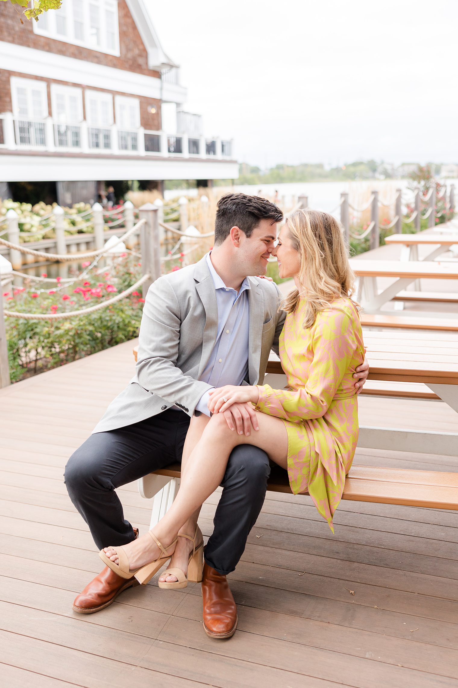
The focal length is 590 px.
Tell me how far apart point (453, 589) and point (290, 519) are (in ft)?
2.40

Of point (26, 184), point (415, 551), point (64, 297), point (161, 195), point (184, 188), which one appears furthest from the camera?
point (184, 188)

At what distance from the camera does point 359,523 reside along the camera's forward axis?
254cm

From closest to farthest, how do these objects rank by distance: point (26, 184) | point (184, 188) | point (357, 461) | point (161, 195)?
point (357, 461), point (26, 184), point (161, 195), point (184, 188)

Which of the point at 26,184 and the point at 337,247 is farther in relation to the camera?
the point at 26,184

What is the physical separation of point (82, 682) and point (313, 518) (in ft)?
4.00

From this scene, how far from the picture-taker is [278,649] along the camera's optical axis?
1772mm

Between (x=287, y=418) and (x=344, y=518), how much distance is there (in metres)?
0.88

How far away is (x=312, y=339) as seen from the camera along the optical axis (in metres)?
1.98

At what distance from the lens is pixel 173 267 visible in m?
7.33

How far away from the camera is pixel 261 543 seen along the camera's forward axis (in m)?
2.38

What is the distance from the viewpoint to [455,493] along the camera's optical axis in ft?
6.20

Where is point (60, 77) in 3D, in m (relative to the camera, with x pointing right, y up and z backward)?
(-4.64, 7.35, -16.41)

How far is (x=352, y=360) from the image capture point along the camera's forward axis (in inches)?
79.0

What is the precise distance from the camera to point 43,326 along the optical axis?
517 centimetres

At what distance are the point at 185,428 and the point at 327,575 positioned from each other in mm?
743

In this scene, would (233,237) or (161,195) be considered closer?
(233,237)

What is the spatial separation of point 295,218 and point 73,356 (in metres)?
3.79

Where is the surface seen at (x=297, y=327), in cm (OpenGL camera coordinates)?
(24, 6, -210)

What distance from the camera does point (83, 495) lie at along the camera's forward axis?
76.0 inches

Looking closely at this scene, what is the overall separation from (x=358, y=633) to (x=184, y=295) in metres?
1.24

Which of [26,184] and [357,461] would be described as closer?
[357,461]

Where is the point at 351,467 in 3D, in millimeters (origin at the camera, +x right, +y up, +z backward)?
(436, -441, -2121)
